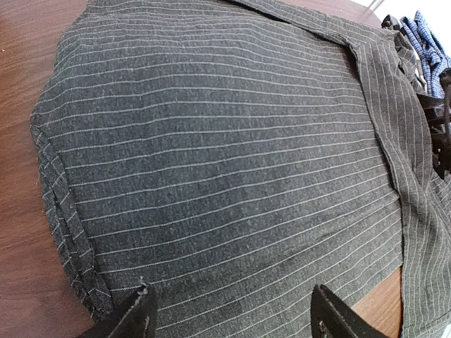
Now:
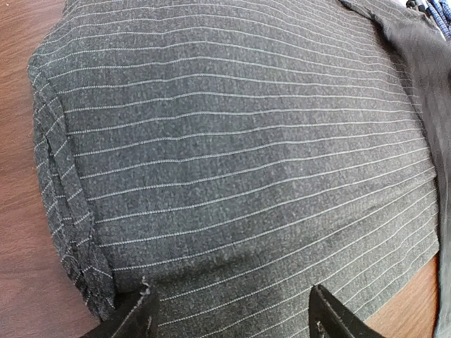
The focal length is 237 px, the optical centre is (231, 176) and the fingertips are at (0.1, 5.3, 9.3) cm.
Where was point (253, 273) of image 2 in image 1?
[217, 292]
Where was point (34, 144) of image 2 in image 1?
[42, 193]
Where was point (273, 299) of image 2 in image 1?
[233, 312]
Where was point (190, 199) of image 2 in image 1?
[166, 237]
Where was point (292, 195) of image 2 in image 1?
[247, 231]
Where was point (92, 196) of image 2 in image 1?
[92, 235]
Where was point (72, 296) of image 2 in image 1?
[79, 310]
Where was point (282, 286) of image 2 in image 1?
[241, 302]
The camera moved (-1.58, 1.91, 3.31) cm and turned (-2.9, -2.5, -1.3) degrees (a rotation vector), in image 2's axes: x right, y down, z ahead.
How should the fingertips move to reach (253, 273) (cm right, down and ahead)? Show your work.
Match in image 1: (217, 292)
Lens distortion: too large to triangulate
Depth ≈ 11.1 cm
Right of the camera ≈ 1.1 cm
Down from the camera ≈ 4.9 cm
From the fingertips = (right, down, depth) - fingertips = (1.1, 4.9, 11.1) - (0.1, 5.3, 9.3) = (1.0, -0.4, 1.8) cm
If I closed now, would that point be between the fingertips? no
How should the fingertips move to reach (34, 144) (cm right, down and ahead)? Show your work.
Match in image 1: (42, 193)
Lens distortion: too large to triangulate
Depth ≈ 9.4 cm
Right of the camera ≈ -10.3 cm
Down from the camera ≈ -1.7 cm
From the fingertips = (right, down, depth) - fingertips = (-10.3, -1.7, 9.4) - (0.1, 5.3, 9.3) = (-10.4, -7.0, 0.1) cm
If I closed now, would that point be between the fingertips? no
